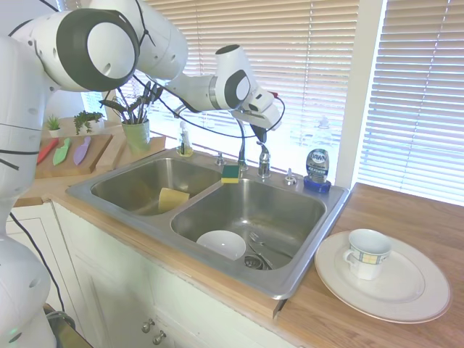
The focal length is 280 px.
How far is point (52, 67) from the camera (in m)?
0.373
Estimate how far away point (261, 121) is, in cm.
84.7
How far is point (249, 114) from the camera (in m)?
0.875
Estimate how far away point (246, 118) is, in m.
0.904
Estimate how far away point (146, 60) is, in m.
0.493
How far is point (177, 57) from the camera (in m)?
0.524
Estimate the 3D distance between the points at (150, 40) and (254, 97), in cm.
38.8
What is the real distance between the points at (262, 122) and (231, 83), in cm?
19.3
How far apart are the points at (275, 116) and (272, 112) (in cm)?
1.4
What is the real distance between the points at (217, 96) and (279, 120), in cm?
21.7
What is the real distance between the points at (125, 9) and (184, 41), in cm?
12.7
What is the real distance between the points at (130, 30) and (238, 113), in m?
0.551
